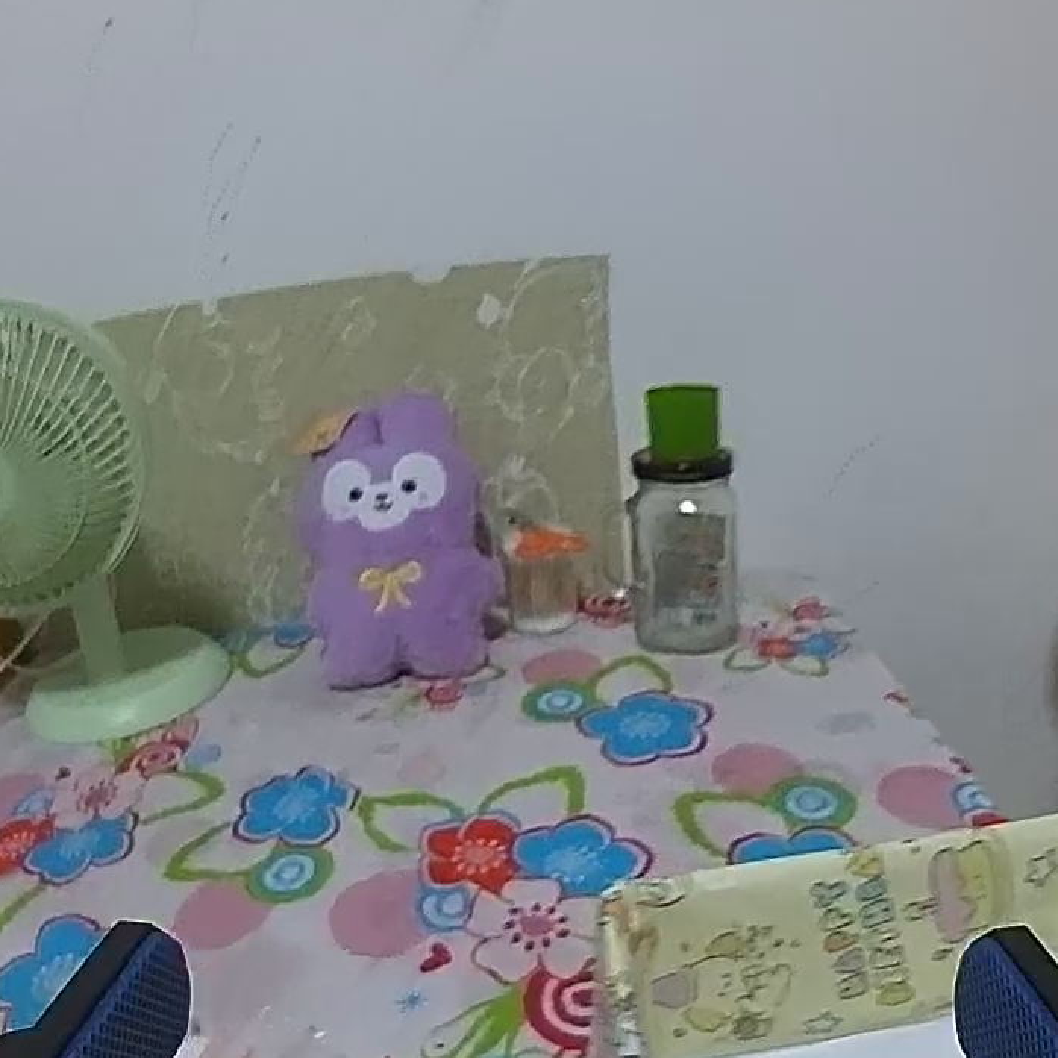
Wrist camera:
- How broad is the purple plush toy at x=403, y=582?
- about 0.13 m
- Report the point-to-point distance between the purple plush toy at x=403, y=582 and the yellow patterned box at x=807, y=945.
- about 0.42 m
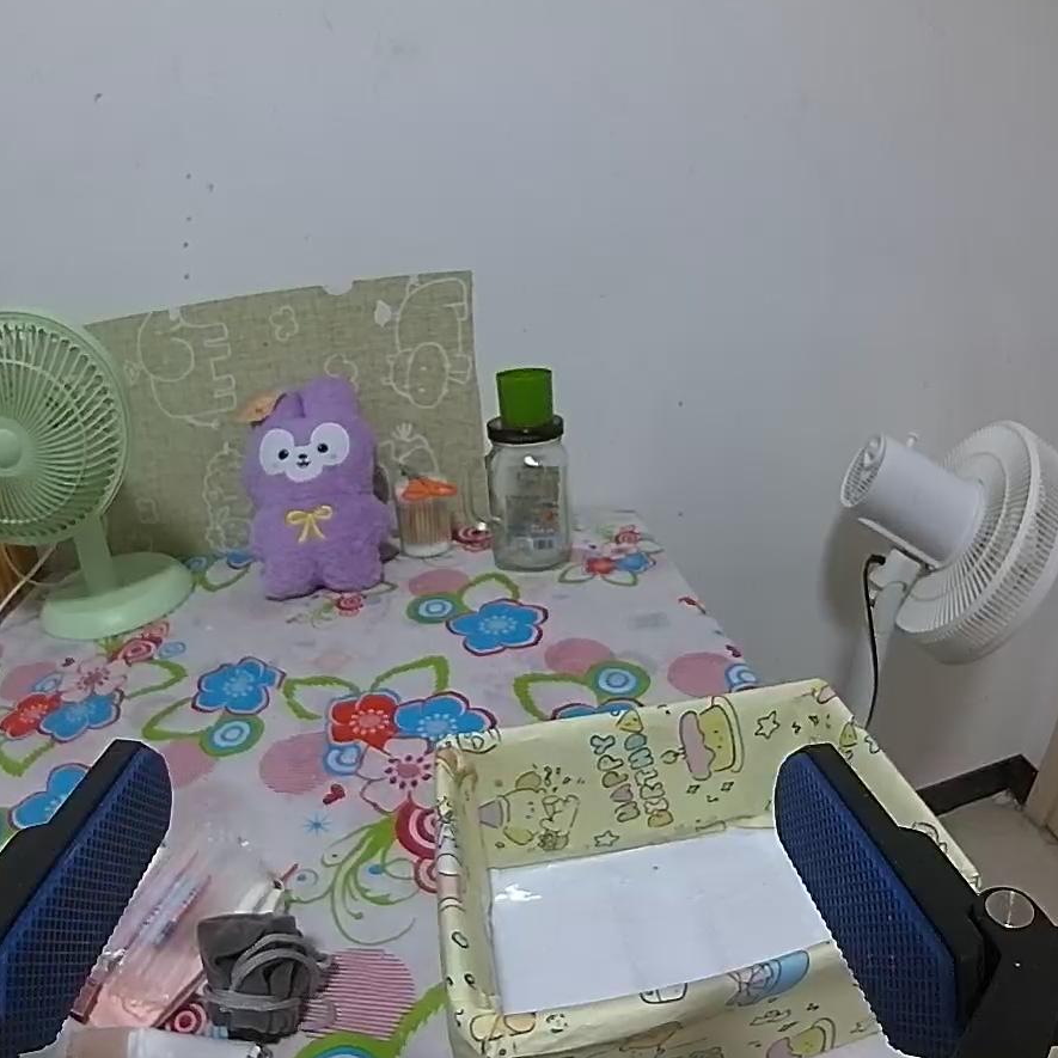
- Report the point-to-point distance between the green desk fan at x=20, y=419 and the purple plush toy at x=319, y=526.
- about 0.29 m
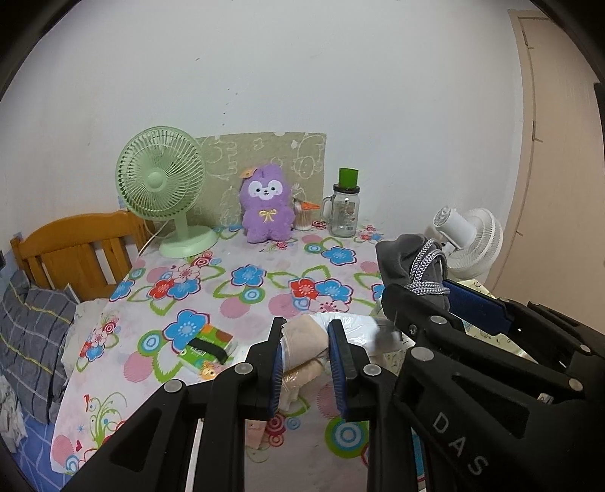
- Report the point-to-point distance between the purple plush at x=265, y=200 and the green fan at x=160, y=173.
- about 0.28 m
